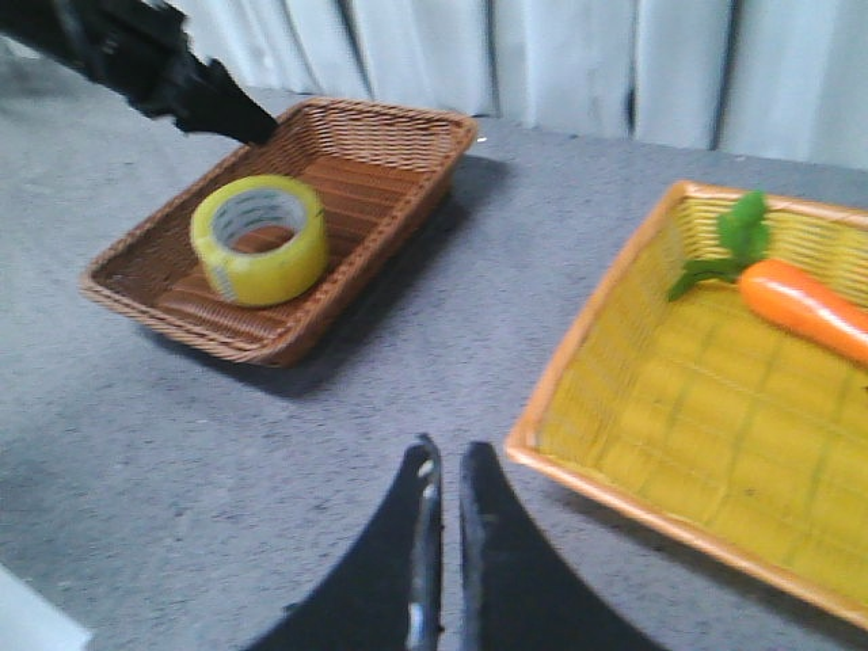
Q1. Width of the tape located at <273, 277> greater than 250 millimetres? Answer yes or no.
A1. No

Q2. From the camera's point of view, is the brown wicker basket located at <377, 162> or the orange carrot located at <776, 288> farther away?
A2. brown wicker basket

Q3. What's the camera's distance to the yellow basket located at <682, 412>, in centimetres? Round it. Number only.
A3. 45

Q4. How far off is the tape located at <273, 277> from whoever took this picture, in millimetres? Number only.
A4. 574

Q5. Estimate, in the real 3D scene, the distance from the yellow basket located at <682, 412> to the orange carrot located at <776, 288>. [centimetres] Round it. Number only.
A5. 11

